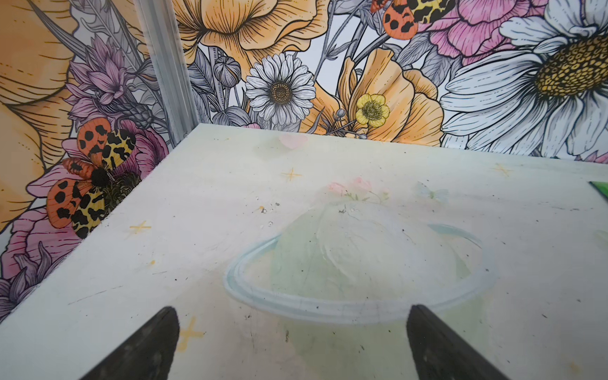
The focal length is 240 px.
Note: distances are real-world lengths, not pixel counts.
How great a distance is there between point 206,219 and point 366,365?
208mm

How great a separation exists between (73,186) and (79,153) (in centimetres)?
3.9

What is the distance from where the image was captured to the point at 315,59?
1.306 feet

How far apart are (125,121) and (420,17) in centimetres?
45.4

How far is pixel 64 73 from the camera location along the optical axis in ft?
0.822

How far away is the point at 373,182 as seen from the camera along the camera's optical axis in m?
0.344

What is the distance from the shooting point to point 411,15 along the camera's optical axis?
348 millimetres

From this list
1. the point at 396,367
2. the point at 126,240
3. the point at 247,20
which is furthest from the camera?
the point at 247,20

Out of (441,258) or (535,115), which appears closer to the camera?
(441,258)

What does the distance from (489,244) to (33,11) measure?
518mm

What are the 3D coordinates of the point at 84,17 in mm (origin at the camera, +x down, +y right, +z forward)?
(-189, -258, 265)

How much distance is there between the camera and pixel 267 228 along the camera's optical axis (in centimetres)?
27.1

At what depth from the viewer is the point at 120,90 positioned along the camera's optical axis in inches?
12.77

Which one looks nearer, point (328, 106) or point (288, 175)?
point (288, 175)

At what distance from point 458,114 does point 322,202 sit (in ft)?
1.001

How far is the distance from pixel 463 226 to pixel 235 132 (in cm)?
37.9

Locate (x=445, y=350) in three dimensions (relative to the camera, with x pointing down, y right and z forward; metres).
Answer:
(0.047, 0.045, 0.077)

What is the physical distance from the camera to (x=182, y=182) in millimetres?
323

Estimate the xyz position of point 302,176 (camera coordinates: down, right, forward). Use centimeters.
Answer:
(-1.8, -0.3, 34.5)

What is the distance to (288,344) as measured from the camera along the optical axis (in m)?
0.186

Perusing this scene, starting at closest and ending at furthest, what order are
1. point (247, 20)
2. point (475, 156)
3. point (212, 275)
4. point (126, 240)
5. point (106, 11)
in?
point (212, 275) < point (126, 240) < point (106, 11) < point (247, 20) < point (475, 156)

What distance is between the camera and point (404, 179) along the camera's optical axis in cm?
35.1

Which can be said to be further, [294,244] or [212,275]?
[294,244]
